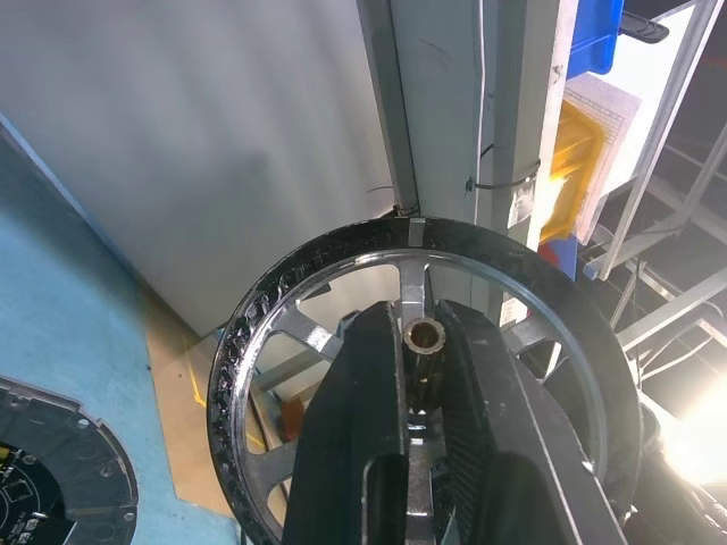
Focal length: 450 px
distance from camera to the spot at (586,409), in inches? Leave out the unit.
4.5
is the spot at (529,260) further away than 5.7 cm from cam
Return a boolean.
True
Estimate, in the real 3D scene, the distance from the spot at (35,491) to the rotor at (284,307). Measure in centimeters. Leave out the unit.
10.5
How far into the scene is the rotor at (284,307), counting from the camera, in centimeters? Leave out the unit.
11.2
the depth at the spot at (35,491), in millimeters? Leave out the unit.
138
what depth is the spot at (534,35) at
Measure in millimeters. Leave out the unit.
314
